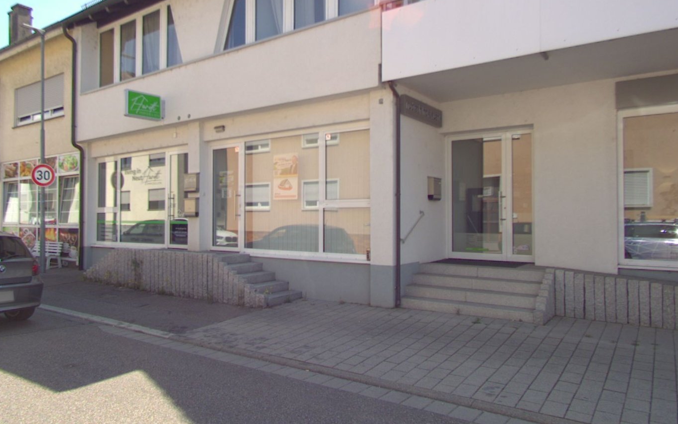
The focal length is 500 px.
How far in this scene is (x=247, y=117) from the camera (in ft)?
32.0

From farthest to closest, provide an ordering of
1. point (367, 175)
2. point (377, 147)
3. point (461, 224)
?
point (461, 224) → point (367, 175) → point (377, 147)

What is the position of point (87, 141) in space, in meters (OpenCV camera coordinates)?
(-6.56, -1.80, 12.23)

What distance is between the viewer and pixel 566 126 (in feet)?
28.1

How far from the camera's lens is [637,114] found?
321 inches

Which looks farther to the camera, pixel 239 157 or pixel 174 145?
pixel 174 145

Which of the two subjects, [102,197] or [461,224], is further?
[102,197]

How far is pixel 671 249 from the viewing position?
11.5m

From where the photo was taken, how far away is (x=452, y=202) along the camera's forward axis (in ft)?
32.2

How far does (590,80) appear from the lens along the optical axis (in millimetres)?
8353

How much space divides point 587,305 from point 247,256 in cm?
578

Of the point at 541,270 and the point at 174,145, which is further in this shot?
the point at 174,145

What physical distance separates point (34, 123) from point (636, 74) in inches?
614

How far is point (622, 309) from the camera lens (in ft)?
23.5

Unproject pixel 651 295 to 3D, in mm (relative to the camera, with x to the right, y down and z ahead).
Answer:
(4059, 1057, 7072)

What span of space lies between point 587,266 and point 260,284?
5395 mm

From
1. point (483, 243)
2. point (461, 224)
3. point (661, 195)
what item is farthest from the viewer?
point (661, 195)

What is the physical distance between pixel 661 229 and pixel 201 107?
1032 centimetres

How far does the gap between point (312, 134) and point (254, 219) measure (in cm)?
229

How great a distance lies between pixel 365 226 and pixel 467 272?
1832 mm

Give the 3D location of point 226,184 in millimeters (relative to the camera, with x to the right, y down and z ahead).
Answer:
(-2395, -572, 10313)

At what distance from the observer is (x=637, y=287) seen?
7.14 m

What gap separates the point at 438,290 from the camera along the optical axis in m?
8.31
